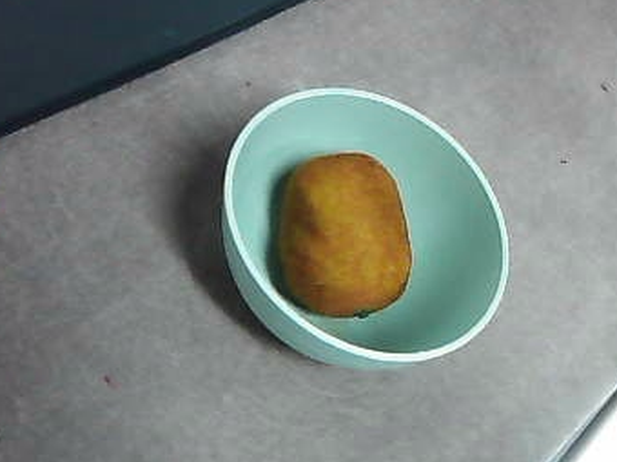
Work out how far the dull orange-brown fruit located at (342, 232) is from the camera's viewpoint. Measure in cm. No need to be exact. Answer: That's 32 centimeters.
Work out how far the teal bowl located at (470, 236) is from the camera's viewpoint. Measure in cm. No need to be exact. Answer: That's 36 centimeters.
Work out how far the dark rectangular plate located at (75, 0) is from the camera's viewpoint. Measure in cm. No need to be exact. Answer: That's 36 centimeters.
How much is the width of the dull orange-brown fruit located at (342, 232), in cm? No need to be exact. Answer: I'd say 5 centimeters.
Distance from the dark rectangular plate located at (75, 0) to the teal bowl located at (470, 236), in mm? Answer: About 199 millimeters, straight-line.
